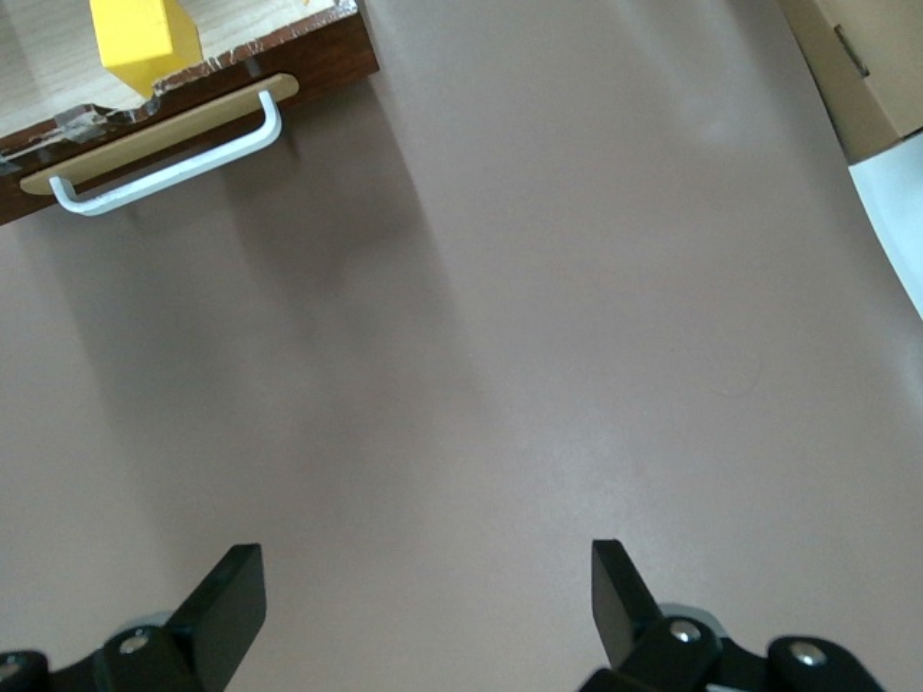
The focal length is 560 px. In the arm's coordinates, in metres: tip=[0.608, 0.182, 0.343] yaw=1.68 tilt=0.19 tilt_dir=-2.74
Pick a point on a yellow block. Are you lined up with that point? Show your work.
Yellow block: at (146, 36)
Going straight down, the gripper lands at: (471, 440)
Offset right in the picture ≈ -0.203 m
Offset up in the picture ≈ 0.283 m
Picture right, in the arm's axes = (cos(yaw), sin(yaw)) = (cos(1.68), sin(1.68)) = (-0.109, 0.994)
Picture up, in the arm's axes = (-sin(yaw), cos(yaw)) = (-0.994, -0.109)
Move = offset right * picture right + offset up * picture up = -0.203 * (-0.109, 0.994) + 0.283 * (-0.994, -0.109) = (-0.259, -0.233) m
Target = tip + move = (0.608, 0.182) + (-0.259, -0.233) = (0.349, -0.051) m
Distance to move = sqrt((-0.259)^2 + (-0.233)^2) = 0.348 m
Lined up (within 0.02 m)? 0.348 >= 0.02, so no
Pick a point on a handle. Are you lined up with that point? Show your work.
Handle: at (261, 137)
Going straight down, the gripper lands at: (471, 440)
Offset right in the picture ≈ -0.136 m
Offset up in the picture ≈ 0.222 m
Picture right, in the arm's axes = (cos(yaw), sin(yaw)) = (cos(1.68), sin(1.68)) = (-0.109, 0.994)
Picture up, in the arm's axes = (-sin(yaw), cos(yaw)) = (-0.994, -0.109)
Move = offset right * picture right + offset up * picture up = -0.136 * (-0.109, 0.994) + 0.222 * (-0.994, -0.109) = (-0.206, -0.159) m
Target = tip + move = (0.608, 0.182) + (-0.206, -0.159) = (0.402, 0.023) m
Distance to move = sqrt((-0.206)^2 + (-0.159)^2) = 0.260 m
Lined up (within 0.02 m)? 0.260 >= 0.02, so no
